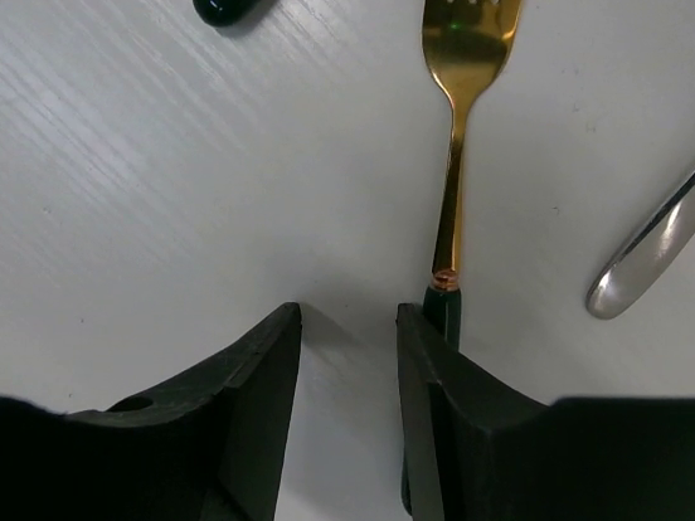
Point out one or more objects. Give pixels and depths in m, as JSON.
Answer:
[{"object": "silver handle", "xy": [670, 230], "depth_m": 0.136}, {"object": "gold fork", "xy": [458, 128], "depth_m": 0.131}]

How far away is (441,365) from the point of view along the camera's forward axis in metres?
0.094

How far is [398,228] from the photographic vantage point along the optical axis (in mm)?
141

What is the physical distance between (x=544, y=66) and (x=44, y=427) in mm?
130

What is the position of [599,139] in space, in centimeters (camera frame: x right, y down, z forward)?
(6.8, -3.3, 13.0)

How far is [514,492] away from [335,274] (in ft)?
0.348

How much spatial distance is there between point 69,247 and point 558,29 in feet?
0.487

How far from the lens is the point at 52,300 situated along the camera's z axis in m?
0.153

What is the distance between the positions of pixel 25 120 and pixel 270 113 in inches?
2.65

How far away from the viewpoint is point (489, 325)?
0.149 m

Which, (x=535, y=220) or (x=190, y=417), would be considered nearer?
(x=190, y=417)

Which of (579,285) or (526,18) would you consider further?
(579,285)

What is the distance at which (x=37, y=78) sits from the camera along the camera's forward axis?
0.132 meters

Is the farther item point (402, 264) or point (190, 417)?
point (402, 264)

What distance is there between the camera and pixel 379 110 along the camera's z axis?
13.1 centimetres

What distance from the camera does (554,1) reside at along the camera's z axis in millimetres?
120

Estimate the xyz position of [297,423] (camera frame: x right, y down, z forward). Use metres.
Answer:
(-0.016, 0.053, 0.164)

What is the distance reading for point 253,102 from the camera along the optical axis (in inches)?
5.18
